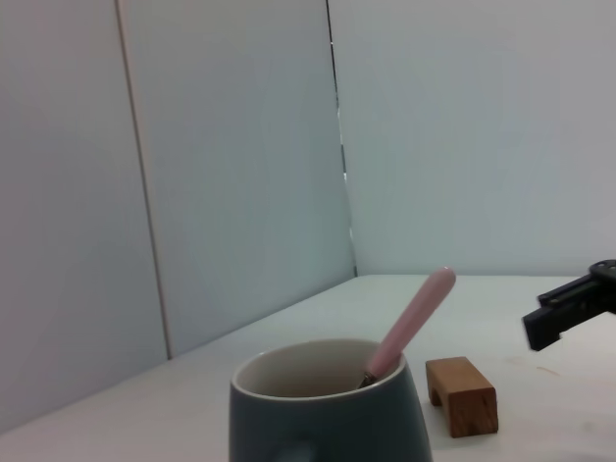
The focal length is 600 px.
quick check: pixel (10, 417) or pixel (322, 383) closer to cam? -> Pixel (322, 383).
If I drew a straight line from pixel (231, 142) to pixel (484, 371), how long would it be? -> 15.4 inches.
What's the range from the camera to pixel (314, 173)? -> 33.5 inches.
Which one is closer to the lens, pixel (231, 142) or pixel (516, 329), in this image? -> Pixel (516, 329).
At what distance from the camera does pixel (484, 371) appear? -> 18.7 inches.
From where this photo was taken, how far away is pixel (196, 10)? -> 26.2 inches.
